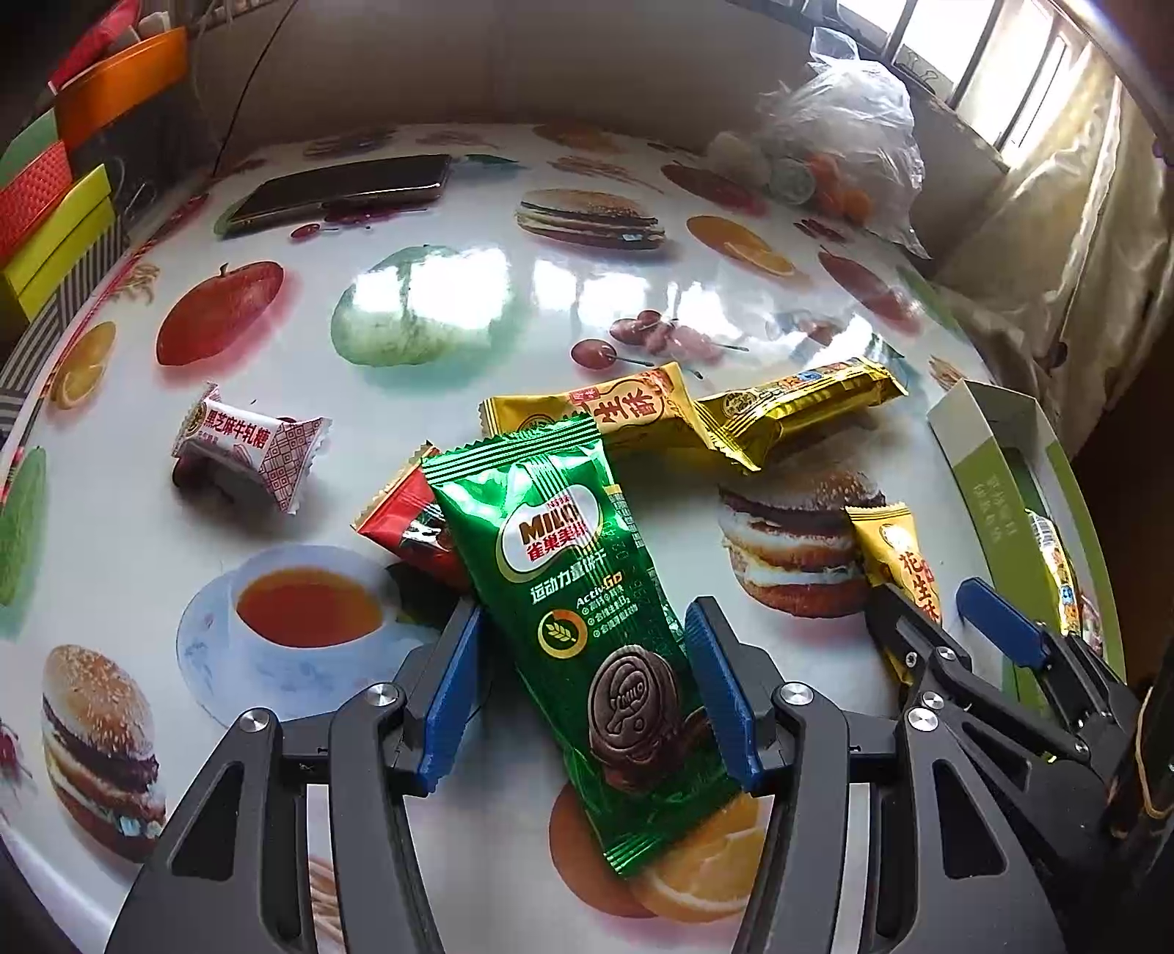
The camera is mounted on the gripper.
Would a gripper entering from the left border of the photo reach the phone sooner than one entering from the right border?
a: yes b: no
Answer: a
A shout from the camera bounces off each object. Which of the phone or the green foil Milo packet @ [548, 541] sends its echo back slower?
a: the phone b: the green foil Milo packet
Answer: a
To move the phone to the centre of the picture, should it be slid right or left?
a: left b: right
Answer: b
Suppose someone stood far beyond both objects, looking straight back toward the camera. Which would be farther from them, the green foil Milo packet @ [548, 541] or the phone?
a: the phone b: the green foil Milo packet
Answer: b
